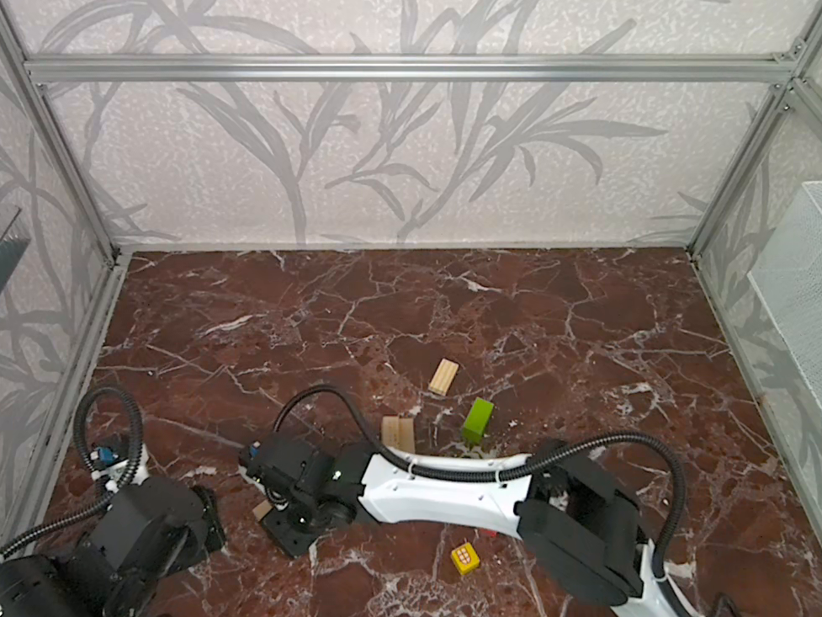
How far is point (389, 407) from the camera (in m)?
1.014
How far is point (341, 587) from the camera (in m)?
0.835
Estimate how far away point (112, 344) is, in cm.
109.3
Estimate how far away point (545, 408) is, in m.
1.008
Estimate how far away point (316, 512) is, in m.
0.666
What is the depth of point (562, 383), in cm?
104.5
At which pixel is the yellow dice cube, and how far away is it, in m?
(464, 556), 0.841 m
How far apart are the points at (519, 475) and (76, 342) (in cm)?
93.0
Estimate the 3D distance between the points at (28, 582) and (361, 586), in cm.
48.8
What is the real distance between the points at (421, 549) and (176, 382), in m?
0.487
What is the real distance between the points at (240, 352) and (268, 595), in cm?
41.0
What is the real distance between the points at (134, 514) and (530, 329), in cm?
80.2
